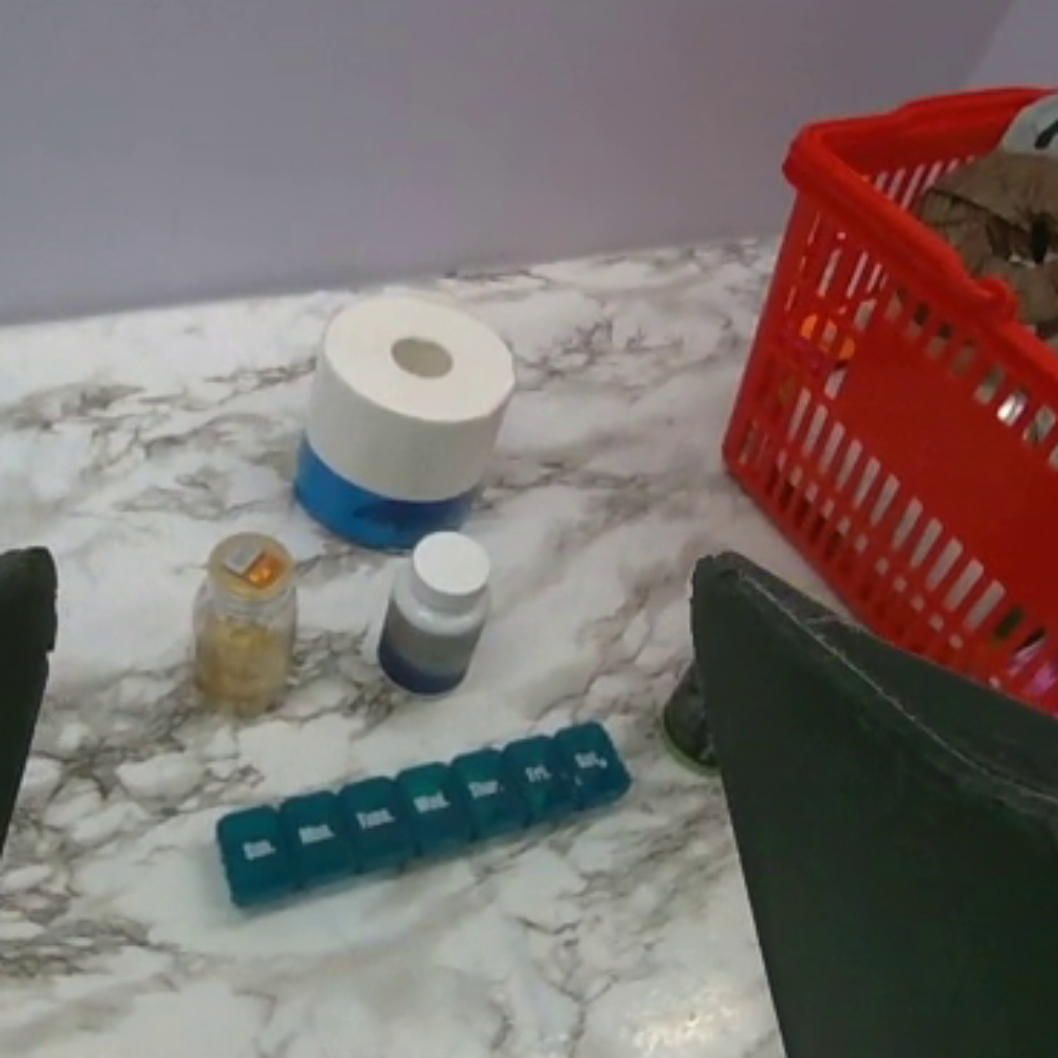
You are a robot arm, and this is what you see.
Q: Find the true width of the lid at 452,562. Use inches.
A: About 1.4 inches
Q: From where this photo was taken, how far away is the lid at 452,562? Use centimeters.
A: About 55.2 centimeters
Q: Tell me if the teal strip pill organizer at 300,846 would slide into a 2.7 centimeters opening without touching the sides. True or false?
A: False
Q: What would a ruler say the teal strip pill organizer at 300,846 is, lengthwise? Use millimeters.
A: About 201 millimeters
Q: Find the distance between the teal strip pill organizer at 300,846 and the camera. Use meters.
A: About 0.505 meters
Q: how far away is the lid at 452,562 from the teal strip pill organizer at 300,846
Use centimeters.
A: About 14.9 centimeters
